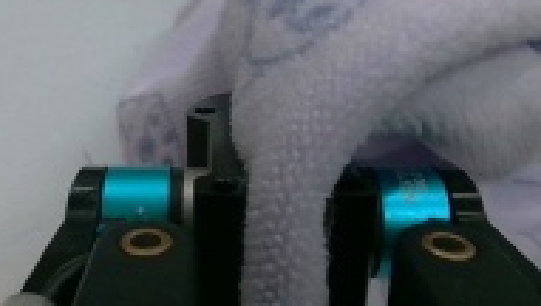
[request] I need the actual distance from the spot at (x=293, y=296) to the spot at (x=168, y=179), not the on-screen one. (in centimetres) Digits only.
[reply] 2.4
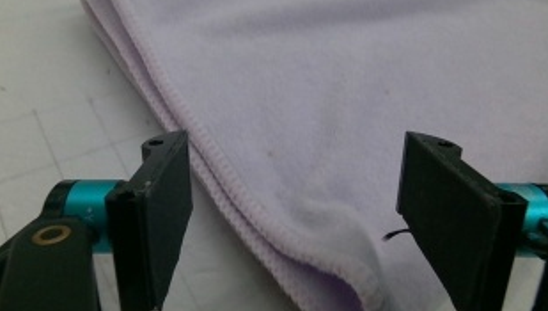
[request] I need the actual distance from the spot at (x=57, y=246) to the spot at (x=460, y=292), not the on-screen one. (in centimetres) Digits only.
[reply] 7.7
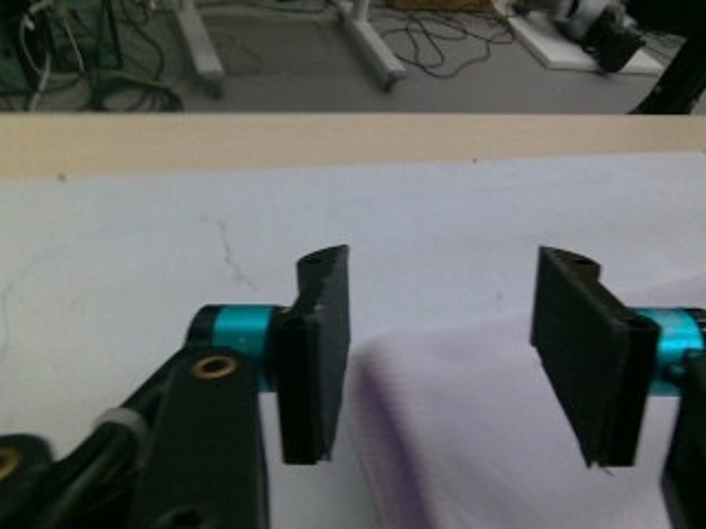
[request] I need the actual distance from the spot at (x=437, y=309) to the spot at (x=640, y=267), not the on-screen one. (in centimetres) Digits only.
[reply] 12.1
